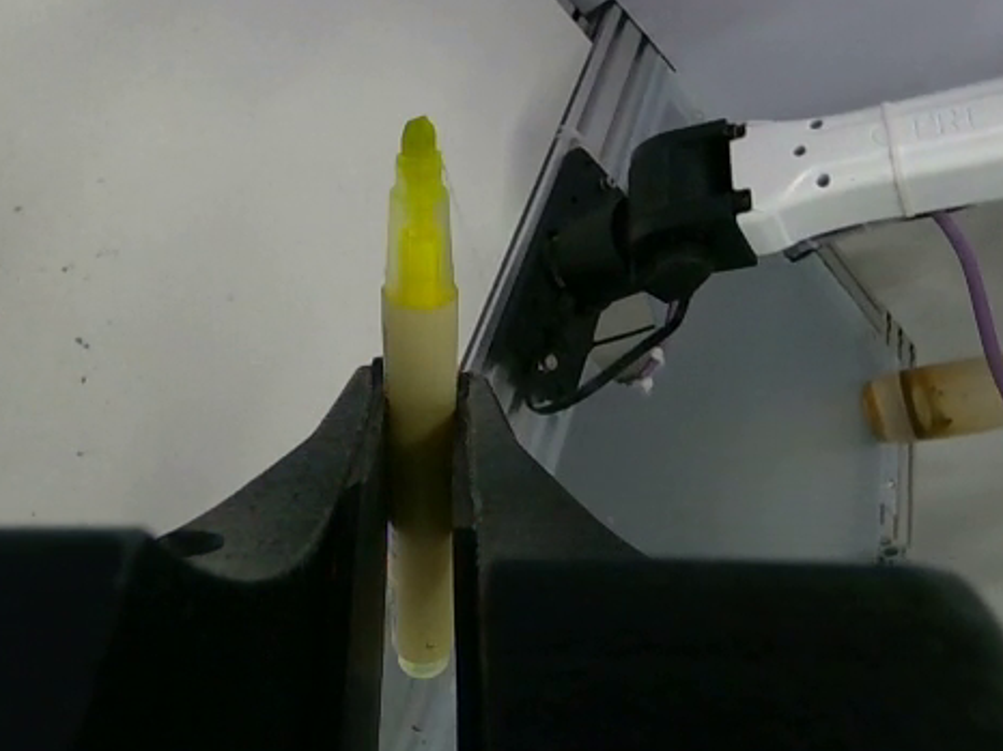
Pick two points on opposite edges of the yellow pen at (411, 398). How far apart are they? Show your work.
True size ≈ 1.0 cm
Edges: (386, 398), (455, 398)
Size in pixels = 455 - 386 = 69 px
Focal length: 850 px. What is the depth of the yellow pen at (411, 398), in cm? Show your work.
Distance from the camera = focal length * true size / size in pixels = 850 * 1.0 / 69 = 12.3 cm
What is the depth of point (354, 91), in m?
0.509
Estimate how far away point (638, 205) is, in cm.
49.6
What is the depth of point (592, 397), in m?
0.585
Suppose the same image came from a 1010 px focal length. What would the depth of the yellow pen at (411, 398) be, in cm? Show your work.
Distance from the camera = focal length * true size / size in pixels = 1010 * 1.0 / 69 = 14.6 cm
